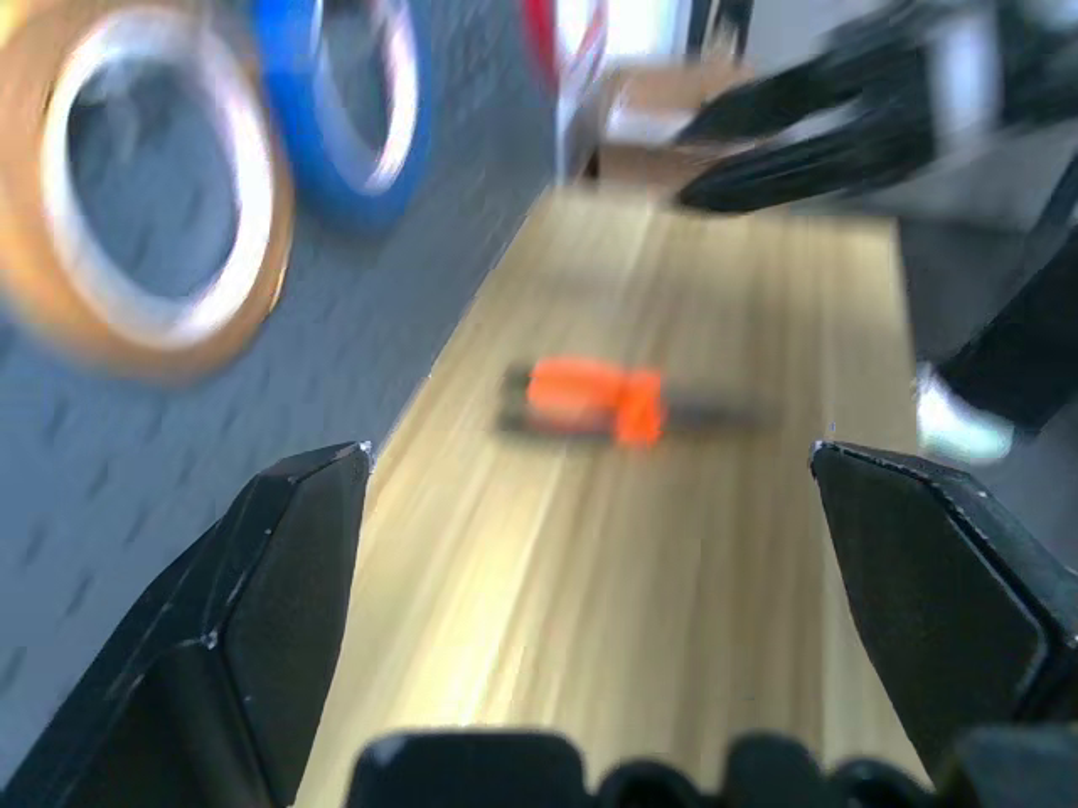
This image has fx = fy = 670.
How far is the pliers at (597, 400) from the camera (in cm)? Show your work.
Real size ≈ 15.0 cm
Edges: (502, 389), (761, 421)
Apparent size = √((761 - 502)² + (421 - 389)²) = 261 px
Depth = focal length × real size / apparent size = 670 × 15.0 / 261 = 38.5 cm
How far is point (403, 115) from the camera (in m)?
0.292
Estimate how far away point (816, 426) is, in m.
0.374
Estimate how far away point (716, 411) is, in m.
0.379
